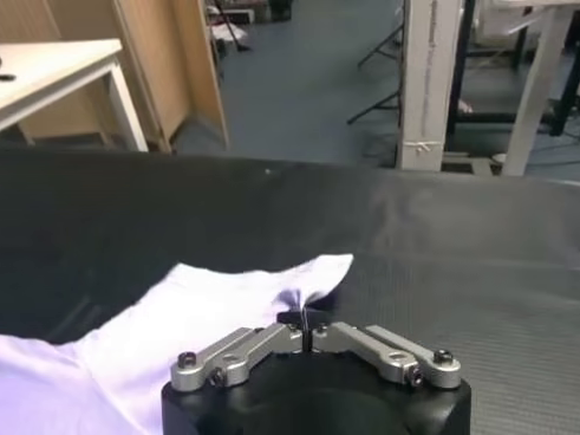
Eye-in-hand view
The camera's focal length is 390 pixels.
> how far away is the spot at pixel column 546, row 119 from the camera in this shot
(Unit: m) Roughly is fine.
1.98 metres from the camera.
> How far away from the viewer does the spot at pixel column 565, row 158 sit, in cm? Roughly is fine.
I'd estimate 177 centimetres.
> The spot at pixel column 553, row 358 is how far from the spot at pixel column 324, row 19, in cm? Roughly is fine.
The distance is about 484 centimetres.
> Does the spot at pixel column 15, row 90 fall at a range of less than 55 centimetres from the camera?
No
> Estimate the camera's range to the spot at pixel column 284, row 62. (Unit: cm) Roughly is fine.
339 centimetres.
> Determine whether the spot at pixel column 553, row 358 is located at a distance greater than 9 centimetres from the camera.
Yes
